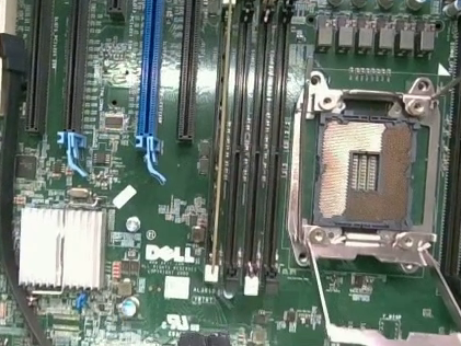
(1) In terms of the image's left and right, which way does the heatsink at (61, 240) go to reach the motherboard at (239, 158)? Answer in JSON.
Solution: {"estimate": "right"}
(2) To be placed on the heatsink at (61, 240), does the motherboard at (239, 158) have to go down or up in the frame? Answer in JSON.
Solution: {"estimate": "down"}
(3) Is the heatsink at (61, 240) narrow enough relative to a 2 centimeters gripper opening? Answer in JSON.
Solution: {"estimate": false}
